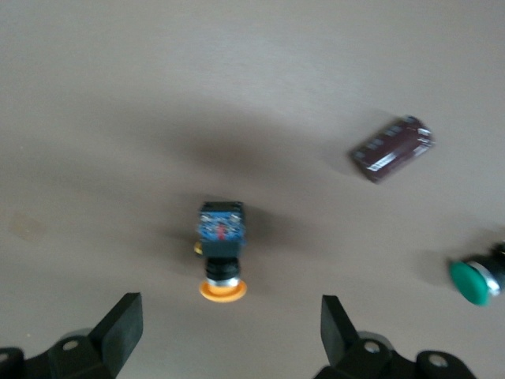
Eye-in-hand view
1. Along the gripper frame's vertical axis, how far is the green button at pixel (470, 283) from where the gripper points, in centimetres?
Down 3.1 cm.
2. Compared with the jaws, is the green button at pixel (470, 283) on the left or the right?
right
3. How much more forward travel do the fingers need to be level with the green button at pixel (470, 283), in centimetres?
Roughly 9.0 cm.
